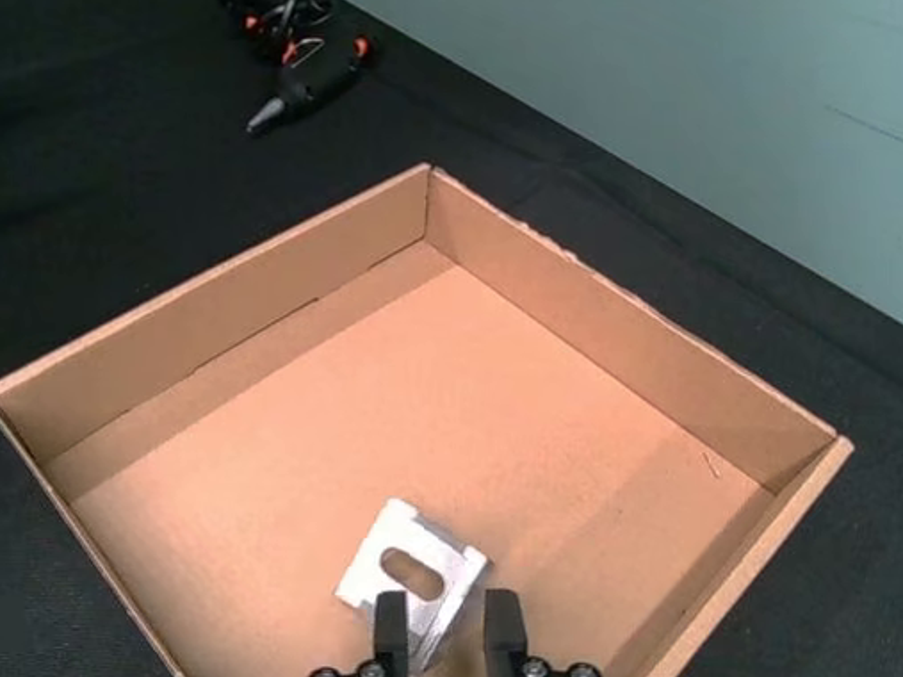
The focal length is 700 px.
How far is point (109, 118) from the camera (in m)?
0.398
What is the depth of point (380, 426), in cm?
26.9
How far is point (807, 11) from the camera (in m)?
0.527
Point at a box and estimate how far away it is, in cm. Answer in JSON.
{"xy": [408, 348], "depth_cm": 29.5}
